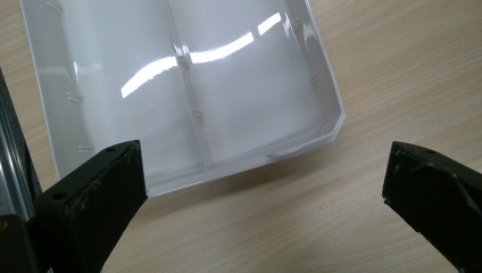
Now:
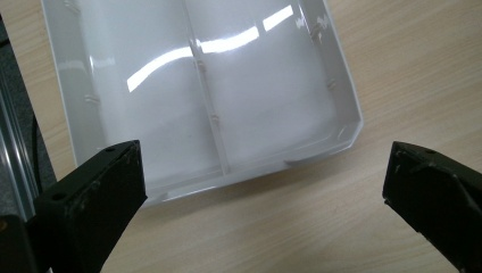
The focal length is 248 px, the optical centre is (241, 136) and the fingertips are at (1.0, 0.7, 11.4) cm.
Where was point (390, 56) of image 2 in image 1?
[373, 50]
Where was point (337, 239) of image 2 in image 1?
[323, 235]
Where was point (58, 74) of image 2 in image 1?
[38, 75]
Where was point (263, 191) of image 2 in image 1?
[247, 187]
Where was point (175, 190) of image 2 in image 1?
[157, 187]
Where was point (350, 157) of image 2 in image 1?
[335, 152]
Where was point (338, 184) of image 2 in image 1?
[323, 180]
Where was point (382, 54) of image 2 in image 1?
[365, 48]
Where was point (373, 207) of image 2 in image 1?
[359, 202]
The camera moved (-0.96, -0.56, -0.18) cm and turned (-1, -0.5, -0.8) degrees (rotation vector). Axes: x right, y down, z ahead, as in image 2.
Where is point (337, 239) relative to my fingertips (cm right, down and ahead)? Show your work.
Match in image 1: (323, 235)
Lens distortion: small
Corrected for the turn = (323, 235) rotated by (1, 0.5, 0.8) degrees = (323, 231)
Shift in x = 323 - 337 = -14 px
Pixels from centre = 323 - 241 = 82 px
Depth = (focal length * move right - pixels from centre * move ahead) / shift = (248 * (-0.96) - 82 * (-0.18)) / (-14) = (-238.08 - (-14.76)) / (-14) = -223.32 / (-14) = 16.0 cm
Right of the camera = (x - centre x) * depth / focal length = (337 - 241) * 16.0 / 248 = 6.2 cm
Down from the camera = (y - centre y) * depth / focal length = (239 - 136) * 16.0 / 248 = 6.6 cm
From the fingertips = (right, down, depth) - fingertips = (6.2, 6.6, 16.0) - (1.0, 0.7, 11.4) = (5.2, 5.9, 4.6) cm
Between the fingers? no
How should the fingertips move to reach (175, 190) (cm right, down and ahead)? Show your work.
Match in image 1: (157, 187)
Lens distortion: small
Corrected for the turn = (157, 187) rotated by (1, 0.5, 0.8) degrees = (159, 181)
Shift in x = 159 - 175 = -16 px
Pixels from centre = 159 - 241 = -82 px
Depth = (focal length * move right - pixels from centre * move ahead) / shift = (248 * (-0.96) - (-82) * (-0.18)) / (-16) = (-238.08 - 14.76) / (-16) = -252.84 / (-16) = 15.8 cm
Right of the camera = (x - centre x) * depth / focal length = (175 - 241) * 15.8 / 248 = -4.2 cm
Down from the camera = (y - centre y) * depth / focal length = (190 - 136) * 15.8 / 248 = 3.4 cm
From the fingertips = (right, down, depth) - fingertips = (-4.2, 3.4, 15.8) - (1.0, 0.7, 11.4) = (-5.2, 2.7, 4.4) cm
Between the fingers? no
